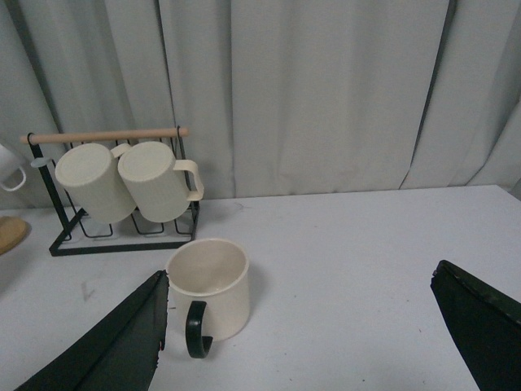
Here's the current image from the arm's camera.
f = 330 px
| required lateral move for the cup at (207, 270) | left |
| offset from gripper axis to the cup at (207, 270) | left by 0.080 metres, then down by 0.226 metres |
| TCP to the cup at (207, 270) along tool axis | 0.247 metres |
